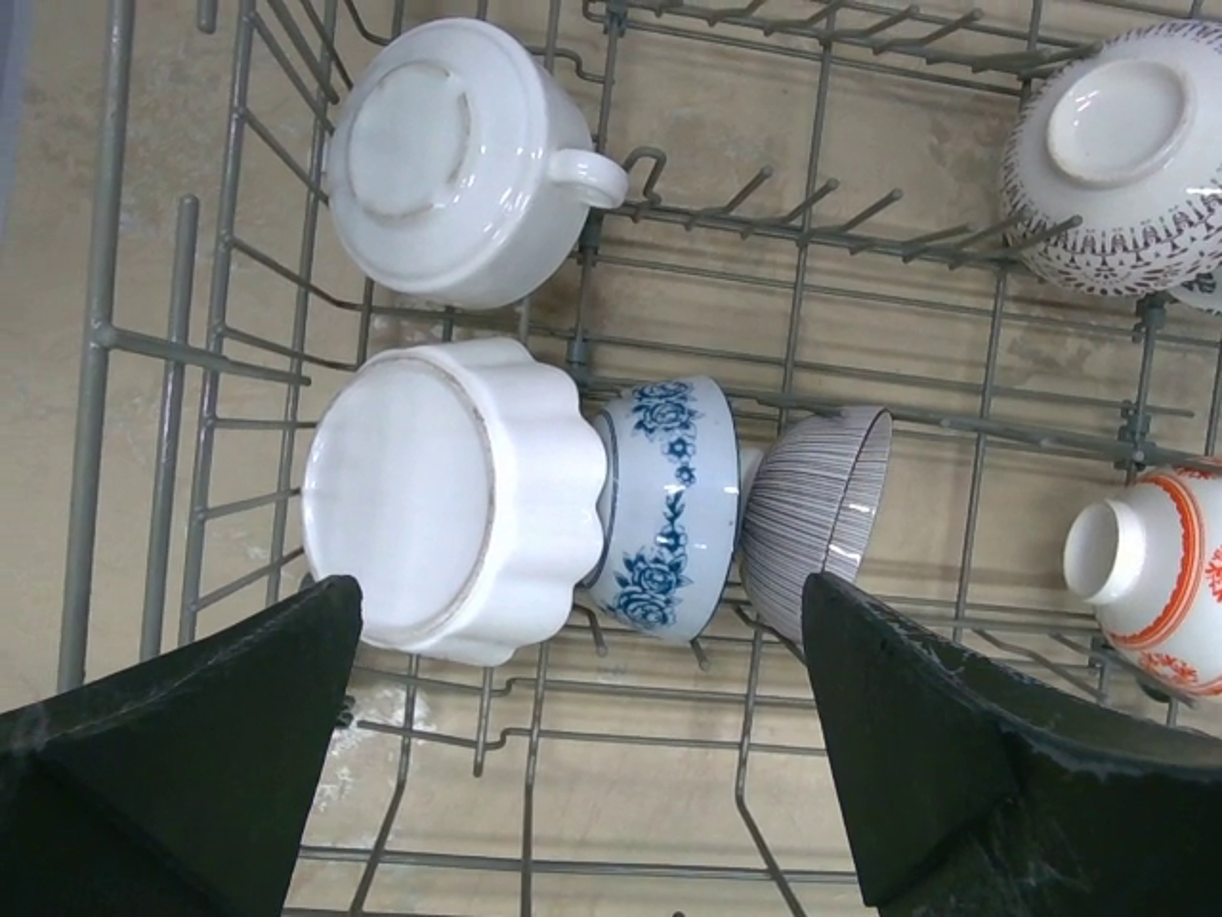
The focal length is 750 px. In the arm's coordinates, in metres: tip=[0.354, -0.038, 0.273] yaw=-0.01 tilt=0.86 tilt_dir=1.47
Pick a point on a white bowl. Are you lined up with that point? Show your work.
White bowl: at (1114, 148)
Spot straight below the gripper: (561, 540)
Error right in the picture ≈ 0.216 m
Error up in the picture ≈ 0.152 m
Picture right, in the arm's axes = (cos(yaw), sin(yaw)) = (cos(-0.01), sin(-0.01)) = (1.000, -0.010)
Picture up, in the arm's axes = (-sin(yaw), cos(yaw)) = (0.010, 1.000)
Move = error right × picture right + error up × picture up = 0.216 × (1.000, -0.010) + 0.152 × (0.010, 1.000) = (0.218, 0.150) m
New position = tip + move = (0.354, -0.038) + (0.218, 0.150) = (0.572, 0.112) m
Distance to move = √(0.218² + 0.150²) = 0.265 m
Lined up (within 0.02 m)? 0.265 ≥ 0.02, so no
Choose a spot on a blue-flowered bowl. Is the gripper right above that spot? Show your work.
Blue-flowered bowl: at (669, 505)
Spot straight below the gripper: (561, 540)
Error right in the picture ≈ 0.040 m
Error up in the picture ≈ 0.012 m
Picture right, in the arm's axes = (cos(yaw), sin(yaw)) = (cos(-0.01), sin(-0.01)) = (1.000, -0.010)
Picture up, in the arm's axes = (-sin(yaw), cos(yaw)) = (0.010, 1.000)
Move = error right × picture right + error up × picture up = 0.040 × (1.000, -0.010) + 0.012 × (0.010, 1.000) = (0.040, 0.012) m
New position = tip + move = (0.354, -0.038) + (0.040, 0.012) = (0.394, -0.026) m
Distance to move = √(0.040² + 0.012²) = 0.042 m
Lined up (within 0.02 m)? 0.042 ≥ 0.02, so no
